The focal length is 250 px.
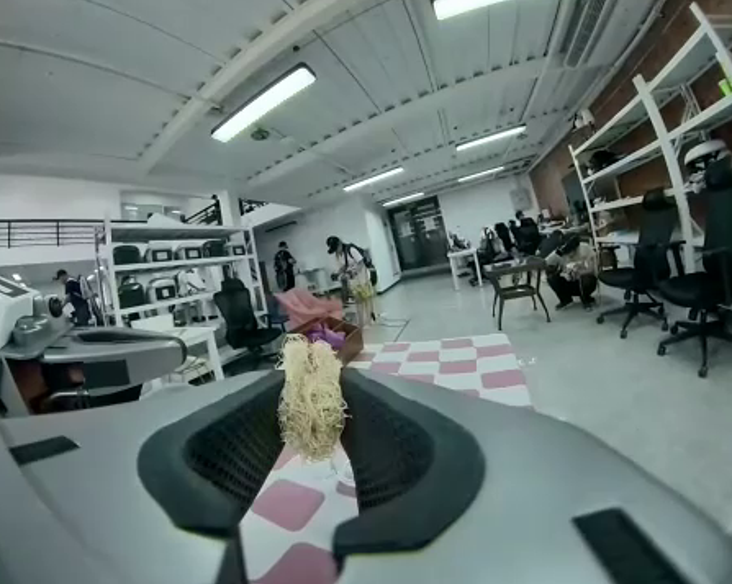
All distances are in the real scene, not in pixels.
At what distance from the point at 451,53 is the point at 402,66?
558 mm

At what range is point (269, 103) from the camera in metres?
1.588

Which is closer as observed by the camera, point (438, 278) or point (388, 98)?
point (388, 98)

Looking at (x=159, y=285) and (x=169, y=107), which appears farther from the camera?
(x=159, y=285)

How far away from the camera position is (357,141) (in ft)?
11.515

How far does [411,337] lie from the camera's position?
10.369 ft

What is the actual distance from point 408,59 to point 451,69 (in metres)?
0.634

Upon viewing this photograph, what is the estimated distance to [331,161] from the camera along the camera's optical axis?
152.50 inches

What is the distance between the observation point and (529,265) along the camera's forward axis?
246.2cm

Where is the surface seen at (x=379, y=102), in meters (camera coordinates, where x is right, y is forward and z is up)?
(0.258, 2.565, 2.347)

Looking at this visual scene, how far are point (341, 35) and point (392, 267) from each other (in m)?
4.577

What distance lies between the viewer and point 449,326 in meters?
3.250

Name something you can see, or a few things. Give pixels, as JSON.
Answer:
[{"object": "scrubber", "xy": [311, 398]}]

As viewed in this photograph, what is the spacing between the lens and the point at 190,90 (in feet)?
4.680

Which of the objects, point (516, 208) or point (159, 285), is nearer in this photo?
point (159, 285)

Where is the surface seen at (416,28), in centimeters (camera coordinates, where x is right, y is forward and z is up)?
(58.7, 146.8, 226.7)

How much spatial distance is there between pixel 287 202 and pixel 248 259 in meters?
1.764

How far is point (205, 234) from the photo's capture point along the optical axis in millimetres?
2997
